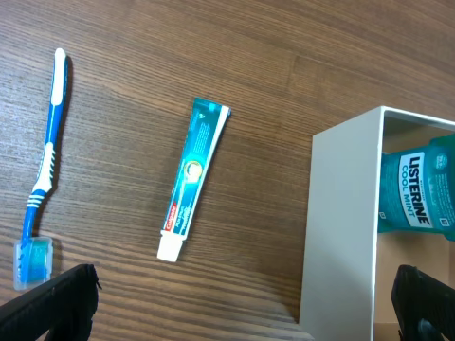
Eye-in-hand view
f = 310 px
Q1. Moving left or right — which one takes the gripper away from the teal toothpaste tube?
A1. right

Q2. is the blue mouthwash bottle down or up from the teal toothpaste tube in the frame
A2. down

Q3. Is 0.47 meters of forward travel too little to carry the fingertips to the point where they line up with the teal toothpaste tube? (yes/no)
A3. No.

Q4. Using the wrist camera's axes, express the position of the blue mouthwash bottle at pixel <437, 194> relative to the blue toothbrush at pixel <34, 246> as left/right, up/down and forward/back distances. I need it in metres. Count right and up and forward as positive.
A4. 0.29, 0.04, -0.01

